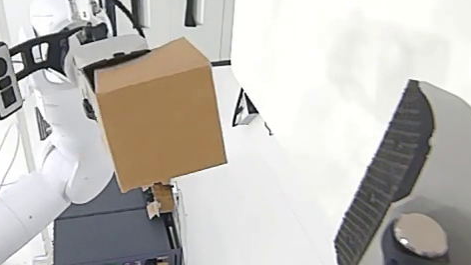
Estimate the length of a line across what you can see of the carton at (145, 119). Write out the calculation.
Actual span ≈ 8.3 cm
Edge pixels: (104, 133), (217, 96)
Apparent span = √((217 − 104)² + (133 − 96)²) = 119 px
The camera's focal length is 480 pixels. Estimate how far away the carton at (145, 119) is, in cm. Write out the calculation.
Depth = focal length × actual span ÷ apparent span = 480 × 8.3 ÷ 119 = 33.5 cm
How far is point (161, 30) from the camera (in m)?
1.196
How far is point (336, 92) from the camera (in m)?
0.554
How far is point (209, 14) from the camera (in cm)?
119.9
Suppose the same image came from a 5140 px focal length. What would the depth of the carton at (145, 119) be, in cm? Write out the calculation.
Depth = focal length × actual span ÷ apparent span = 5140 × 8.3 ÷ 119 = 358.5 cm
